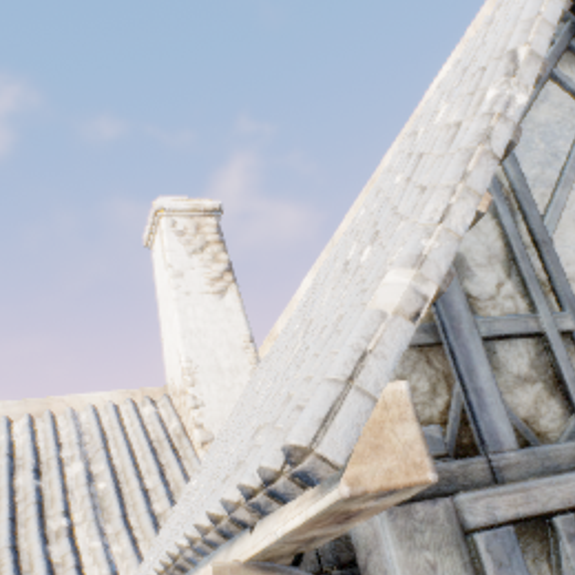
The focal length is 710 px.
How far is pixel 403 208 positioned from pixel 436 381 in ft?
2.25

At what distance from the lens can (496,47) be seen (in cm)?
288

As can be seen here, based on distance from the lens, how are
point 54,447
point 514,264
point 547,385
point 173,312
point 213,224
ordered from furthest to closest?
1. point 213,224
2. point 173,312
3. point 54,447
4. point 514,264
5. point 547,385

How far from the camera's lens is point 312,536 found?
191 centimetres

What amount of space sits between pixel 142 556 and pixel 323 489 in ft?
17.9

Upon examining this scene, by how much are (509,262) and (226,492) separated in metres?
1.82

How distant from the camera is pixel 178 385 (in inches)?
343

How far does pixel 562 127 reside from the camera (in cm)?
381

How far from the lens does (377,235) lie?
3.40 meters

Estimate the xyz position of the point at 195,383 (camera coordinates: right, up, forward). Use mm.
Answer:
(-1068, -1174, 8378)

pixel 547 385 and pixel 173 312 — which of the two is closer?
pixel 547 385

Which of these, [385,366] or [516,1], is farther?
[516,1]

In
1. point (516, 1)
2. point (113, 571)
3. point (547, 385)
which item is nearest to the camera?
point (547, 385)

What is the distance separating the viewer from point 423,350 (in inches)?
109

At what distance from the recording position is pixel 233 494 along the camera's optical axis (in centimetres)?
195

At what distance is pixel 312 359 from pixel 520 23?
4.80 feet

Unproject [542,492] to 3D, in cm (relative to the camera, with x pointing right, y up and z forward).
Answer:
(91, -73, 242)

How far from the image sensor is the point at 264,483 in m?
1.77

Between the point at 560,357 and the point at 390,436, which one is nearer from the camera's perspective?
the point at 390,436

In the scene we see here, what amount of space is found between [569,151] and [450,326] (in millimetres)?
1484

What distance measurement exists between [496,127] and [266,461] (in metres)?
1.27

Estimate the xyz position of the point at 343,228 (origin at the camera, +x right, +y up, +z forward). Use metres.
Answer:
(0.54, 0.51, 6.60)

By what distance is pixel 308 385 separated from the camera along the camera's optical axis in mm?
1806
